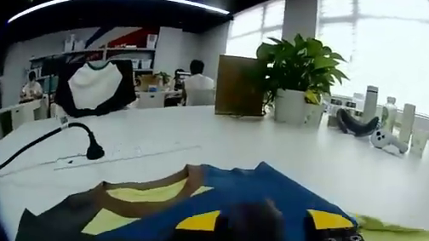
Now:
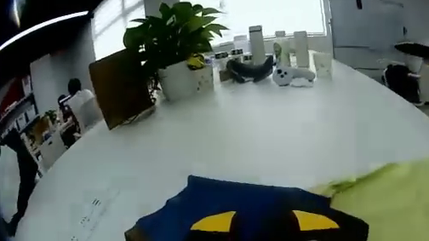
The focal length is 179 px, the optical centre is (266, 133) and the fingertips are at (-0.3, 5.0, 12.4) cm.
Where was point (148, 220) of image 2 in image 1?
[212, 169]
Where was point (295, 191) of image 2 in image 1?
[333, 204]
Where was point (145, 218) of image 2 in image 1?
[210, 167]
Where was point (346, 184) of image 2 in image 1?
[377, 223]
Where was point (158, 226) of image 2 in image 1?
[217, 176]
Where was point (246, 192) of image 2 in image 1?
[295, 187]
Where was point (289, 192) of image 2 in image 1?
[328, 204]
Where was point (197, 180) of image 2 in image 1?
[266, 167]
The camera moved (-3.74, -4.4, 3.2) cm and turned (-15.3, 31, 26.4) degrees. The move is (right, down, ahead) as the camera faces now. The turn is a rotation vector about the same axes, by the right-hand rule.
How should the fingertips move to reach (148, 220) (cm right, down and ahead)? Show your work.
Same point in image 1: (212, 169)
Lens distortion: too large to triangulate
Depth: about 14.5 cm
Right of the camera: about -12.7 cm
Down from the camera: about 9.4 cm
From the fingertips = (right, down, depth) - fingertips = (-12.7, 9.4, 14.5) - (-0.3, 5.0, 12.4) = (-12.4, 4.4, 2.1) cm
Between the fingers? no
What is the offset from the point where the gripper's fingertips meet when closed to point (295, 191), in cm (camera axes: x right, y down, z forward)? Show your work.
Same point in image 1: (333, 204)
Lens distortion: large, but it mostly cancels out here
With the camera's turn undone = (333, 204) rotated by (15.3, -31, -26.4) degrees = (246, 139)
Shift in y = 139 - 191 = -52 px
Pixels from centre = 139 - 133 = 6 px
Depth = (focal length * move down - pixels from centre * move ahead) / shift = (179 * (-4.4) - 6 * 3.2) / (-52) = (-787.6 - 19.2) / (-52) = -806.8 / (-52) = 15.5 cm
Right of the camera: about 2.6 cm
Down from the camera: about 5.2 cm
From the fingertips = (right, down, depth) - fingertips = (2.6, 5.2, 15.5) - (-0.3, 5.0, 12.4) = (2.9, 0.2, 3.1) cm
Between the fingers? no
